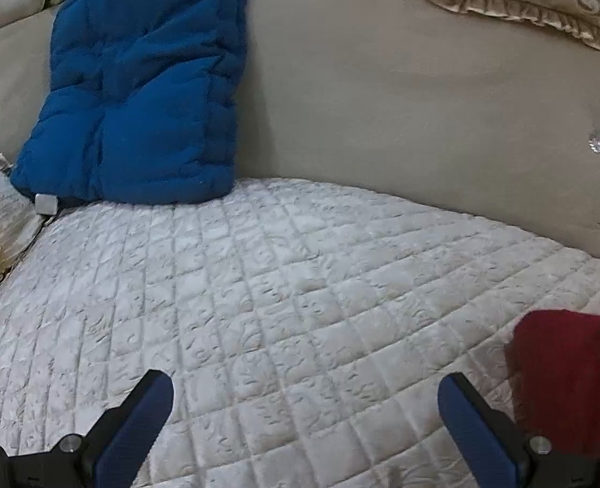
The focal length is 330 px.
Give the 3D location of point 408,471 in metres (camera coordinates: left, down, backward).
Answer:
(-0.060, 0.123, -0.141)

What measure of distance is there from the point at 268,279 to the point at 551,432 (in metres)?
0.238

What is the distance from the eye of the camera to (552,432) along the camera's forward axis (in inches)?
4.64

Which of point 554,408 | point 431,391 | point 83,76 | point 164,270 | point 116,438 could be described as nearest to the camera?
point 116,438

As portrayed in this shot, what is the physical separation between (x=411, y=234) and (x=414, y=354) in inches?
5.66

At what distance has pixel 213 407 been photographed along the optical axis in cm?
18.3

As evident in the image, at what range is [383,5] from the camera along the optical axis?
0.298 metres

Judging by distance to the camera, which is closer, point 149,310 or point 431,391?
point 431,391

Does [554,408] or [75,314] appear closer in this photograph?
[554,408]

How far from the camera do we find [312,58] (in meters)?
0.368

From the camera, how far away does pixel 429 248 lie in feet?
0.967

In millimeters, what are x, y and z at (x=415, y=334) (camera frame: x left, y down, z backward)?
(-82, 63, -217)

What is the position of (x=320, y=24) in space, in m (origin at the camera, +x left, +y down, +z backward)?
(-0.024, -0.273, -0.341)

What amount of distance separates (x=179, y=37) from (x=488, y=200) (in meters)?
0.427

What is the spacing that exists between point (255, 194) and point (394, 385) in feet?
0.948

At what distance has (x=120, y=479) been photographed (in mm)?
60

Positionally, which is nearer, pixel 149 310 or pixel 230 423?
pixel 230 423

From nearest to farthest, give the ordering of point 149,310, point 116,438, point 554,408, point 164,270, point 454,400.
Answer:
point 116,438 → point 454,400 → point 554,408 → point 149,310 → point 164,270

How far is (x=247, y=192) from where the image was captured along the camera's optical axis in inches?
16.47

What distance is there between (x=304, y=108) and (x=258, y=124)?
0.076m

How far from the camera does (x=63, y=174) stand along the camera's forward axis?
1.349 ft

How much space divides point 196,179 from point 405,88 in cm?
26.7

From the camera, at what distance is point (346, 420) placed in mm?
172
